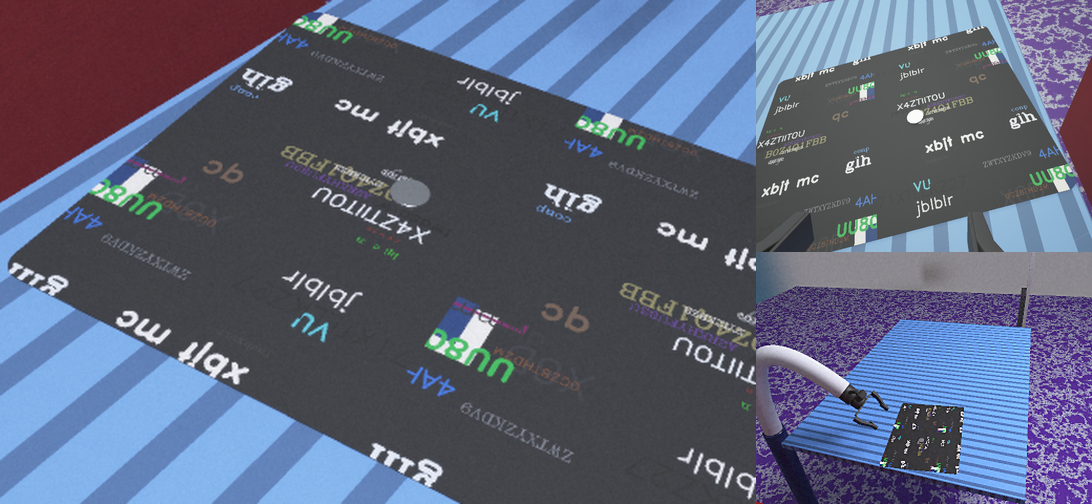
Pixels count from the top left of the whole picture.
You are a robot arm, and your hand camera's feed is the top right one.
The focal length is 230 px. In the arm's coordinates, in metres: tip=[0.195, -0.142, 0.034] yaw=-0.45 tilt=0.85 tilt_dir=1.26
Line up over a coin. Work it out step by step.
Coin: pixel (915, 116)
Where the gripper would land if lowered vertically: (927, 247)
Error right in the picture ≈ -0.022 m
Error up in the picture ≈ 0.151 m
Picture right, in the arm's axes = (cos(yaw), sin(yaw)) = (cos(-0.45), sin(-0.45)) = (0.900, -0.435)
Picture up, in the arm's axes = (-sin(yaw), cos(yaw)) = (0.435, 0.900)
Move = error right × picture right + error up × picture up = -0.022 × (0.900, -0.435) + 0.151 × (0.435, 0.900) = (0.046, 0.145) m
New position = tip + move = (0.195, -0.142) + (0.046, 0.145) = (0.241, 0.003) m
Length of the move = √(0.046² + 0.145²) = 0.152 m
Lined up before the move (within 0.02 m)? 0.152 ≥ 0.02, so no
